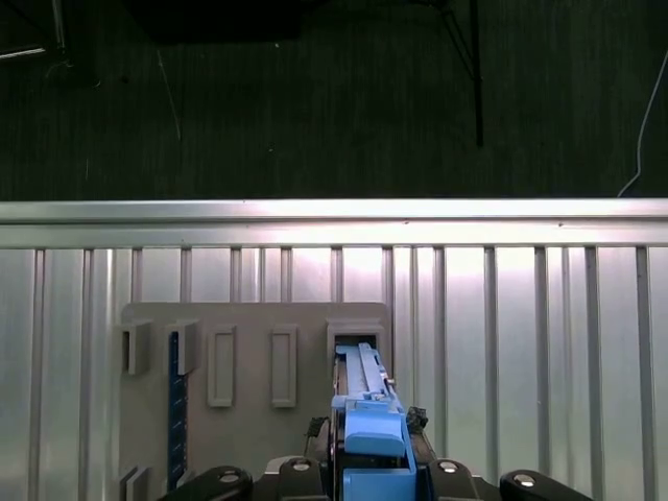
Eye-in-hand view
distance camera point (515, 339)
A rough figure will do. 32 centimetres.
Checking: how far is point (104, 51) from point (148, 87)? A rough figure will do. About 16 centimetres apart.
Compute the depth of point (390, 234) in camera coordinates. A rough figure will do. Point (390, 234) sits about 32 centimetres away.
